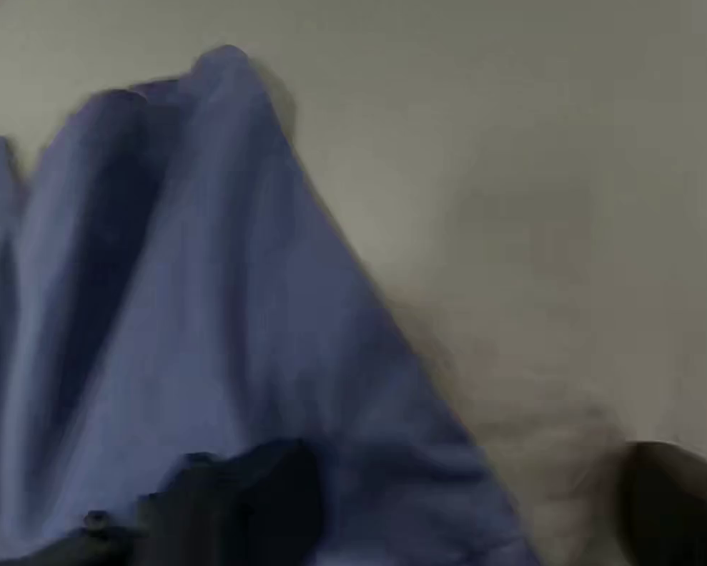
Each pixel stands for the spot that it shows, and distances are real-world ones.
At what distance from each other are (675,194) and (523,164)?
0.061 meters

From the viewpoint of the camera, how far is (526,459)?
0.329 ft

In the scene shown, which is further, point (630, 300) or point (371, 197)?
point (371, 197)

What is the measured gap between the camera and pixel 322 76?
165 millimetres

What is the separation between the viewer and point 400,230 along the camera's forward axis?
0.131 metres

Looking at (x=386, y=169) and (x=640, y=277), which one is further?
(x=386, y=169)

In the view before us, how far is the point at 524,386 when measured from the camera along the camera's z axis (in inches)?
4.18

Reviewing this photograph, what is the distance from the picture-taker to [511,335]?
0.112m

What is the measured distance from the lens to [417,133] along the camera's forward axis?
144mm

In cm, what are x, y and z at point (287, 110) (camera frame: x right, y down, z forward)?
(-3.1, -7.0, 16.0)

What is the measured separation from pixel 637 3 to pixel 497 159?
0.541ft

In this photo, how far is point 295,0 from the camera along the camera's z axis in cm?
19.7

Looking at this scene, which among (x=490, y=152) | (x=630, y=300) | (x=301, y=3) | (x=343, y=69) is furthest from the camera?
(x=301, y=3)

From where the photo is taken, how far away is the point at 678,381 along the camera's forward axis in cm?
9.4

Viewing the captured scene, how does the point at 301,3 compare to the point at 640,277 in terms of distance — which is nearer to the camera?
the point at 640,277

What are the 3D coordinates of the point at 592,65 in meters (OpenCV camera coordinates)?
(0.102, -0.101, 0.143)

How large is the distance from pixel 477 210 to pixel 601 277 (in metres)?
0.047

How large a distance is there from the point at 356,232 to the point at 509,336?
0.059m

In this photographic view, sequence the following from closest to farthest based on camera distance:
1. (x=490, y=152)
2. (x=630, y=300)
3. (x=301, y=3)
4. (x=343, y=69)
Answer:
(x=630, y=300) → (x=490, y=152) → (x=343, y=69) → (x=301, y=3)

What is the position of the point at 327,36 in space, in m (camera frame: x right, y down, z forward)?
(-0.019, -0.117, 0.176)

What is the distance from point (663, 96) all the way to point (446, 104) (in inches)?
4.02

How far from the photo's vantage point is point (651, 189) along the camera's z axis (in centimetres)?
11.7

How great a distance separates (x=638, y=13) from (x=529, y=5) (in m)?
0.069
